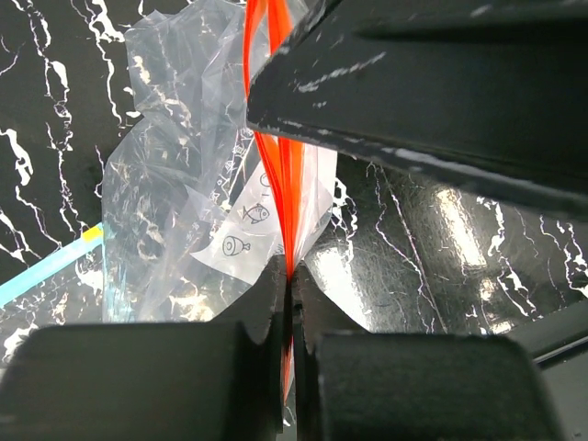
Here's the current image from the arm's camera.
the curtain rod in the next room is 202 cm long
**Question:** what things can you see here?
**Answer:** there's a clear plastic bag, a paper with fish drawings, something orange and stretched between the gripper's jaws, and a light blue strip, all over a black marbled surface.

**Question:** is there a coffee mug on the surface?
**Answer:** no, there's no coffee mug in view.

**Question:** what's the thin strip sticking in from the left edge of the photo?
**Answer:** a light blue strip with a yellow end

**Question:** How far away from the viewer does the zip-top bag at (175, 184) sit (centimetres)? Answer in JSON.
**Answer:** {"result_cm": 31.6}

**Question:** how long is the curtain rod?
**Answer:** the curtain rod is 202 cm long.

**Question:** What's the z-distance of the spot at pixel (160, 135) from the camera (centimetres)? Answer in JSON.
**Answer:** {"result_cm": 31.9}

